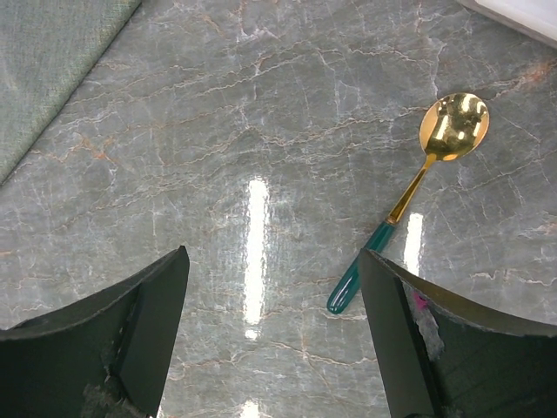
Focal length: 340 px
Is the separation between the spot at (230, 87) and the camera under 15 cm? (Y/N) N.
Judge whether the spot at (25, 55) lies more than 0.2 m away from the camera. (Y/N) Y.
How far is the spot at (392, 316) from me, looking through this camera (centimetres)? Approximately 10.8 cm.
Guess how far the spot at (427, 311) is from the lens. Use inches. Approximately 3.3 in.
